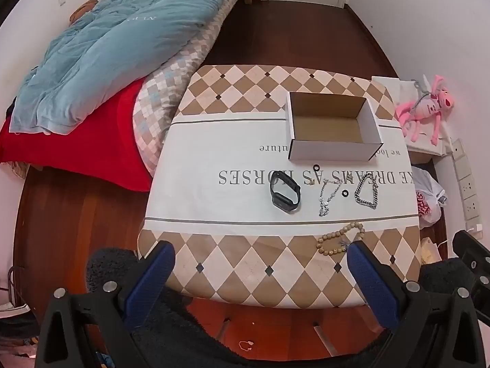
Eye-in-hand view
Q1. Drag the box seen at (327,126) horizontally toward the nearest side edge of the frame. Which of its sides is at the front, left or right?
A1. Right

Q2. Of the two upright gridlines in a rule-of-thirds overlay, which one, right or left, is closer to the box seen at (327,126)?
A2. Right

